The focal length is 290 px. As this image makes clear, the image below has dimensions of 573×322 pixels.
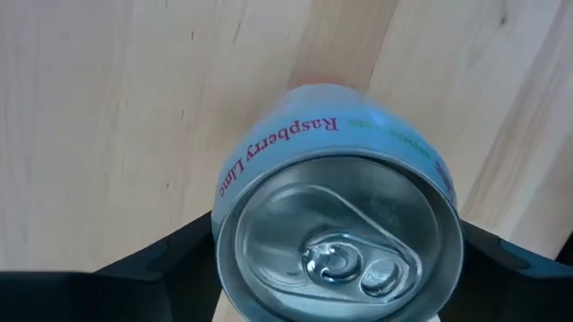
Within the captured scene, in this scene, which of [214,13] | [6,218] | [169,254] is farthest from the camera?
[6,218]

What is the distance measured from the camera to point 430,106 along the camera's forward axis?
7.11 inches

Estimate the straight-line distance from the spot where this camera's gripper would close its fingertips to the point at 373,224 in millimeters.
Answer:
37

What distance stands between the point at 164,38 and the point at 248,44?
47 millimetres

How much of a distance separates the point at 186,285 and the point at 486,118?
200mm

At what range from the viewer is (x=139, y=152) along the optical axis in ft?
0.583

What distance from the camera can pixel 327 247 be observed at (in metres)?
0.076

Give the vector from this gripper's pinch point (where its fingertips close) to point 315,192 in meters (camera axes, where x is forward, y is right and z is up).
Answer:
(-0.037, -0.003, 0.012)

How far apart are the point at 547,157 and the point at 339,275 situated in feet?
0.667

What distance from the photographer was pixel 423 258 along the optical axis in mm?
78

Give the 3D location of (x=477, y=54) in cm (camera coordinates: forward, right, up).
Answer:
(17.4, 11.4, 6.7)

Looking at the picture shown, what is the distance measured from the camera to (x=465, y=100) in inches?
7.12

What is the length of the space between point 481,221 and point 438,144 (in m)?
0.070

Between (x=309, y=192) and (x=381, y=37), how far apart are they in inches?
5.28

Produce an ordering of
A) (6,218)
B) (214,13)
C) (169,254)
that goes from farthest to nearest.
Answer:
(6,218), (214,13), (169,254)

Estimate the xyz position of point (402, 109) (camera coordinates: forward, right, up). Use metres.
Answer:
(0.180, 0.071, 0.034)

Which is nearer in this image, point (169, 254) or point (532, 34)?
point (169, 254)

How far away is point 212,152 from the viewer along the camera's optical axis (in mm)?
181

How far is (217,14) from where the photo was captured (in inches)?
6.27

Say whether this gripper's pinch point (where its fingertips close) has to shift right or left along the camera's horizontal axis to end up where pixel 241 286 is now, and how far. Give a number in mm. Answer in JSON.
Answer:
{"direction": "left", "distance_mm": 23}

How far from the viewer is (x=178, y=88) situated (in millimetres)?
169

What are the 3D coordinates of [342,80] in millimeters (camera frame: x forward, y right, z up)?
(173, 32, 50)

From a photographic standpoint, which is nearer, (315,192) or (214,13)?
(315,192)

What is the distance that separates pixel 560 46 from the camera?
17.5cm

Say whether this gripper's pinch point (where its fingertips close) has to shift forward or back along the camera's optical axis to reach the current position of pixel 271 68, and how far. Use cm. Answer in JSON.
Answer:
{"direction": "forward", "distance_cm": 5.9}
